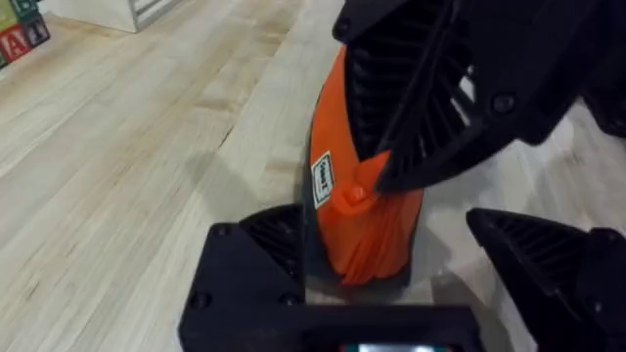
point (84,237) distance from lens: 9.5 inches
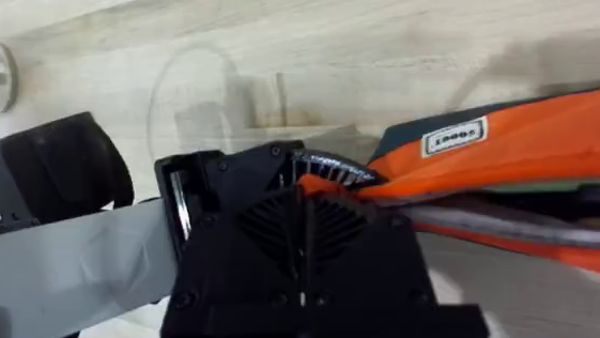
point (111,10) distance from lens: 16.6 inches
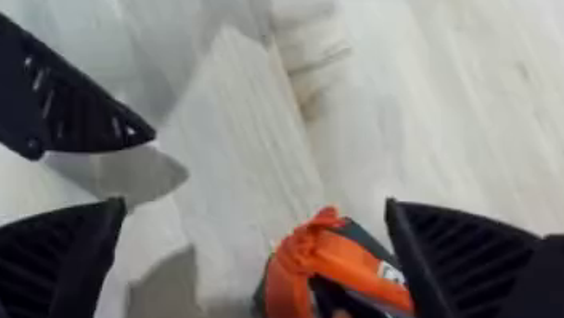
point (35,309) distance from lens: 5.0 inches
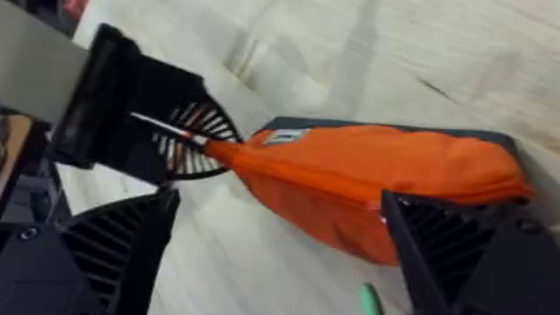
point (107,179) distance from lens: 26.3 inches
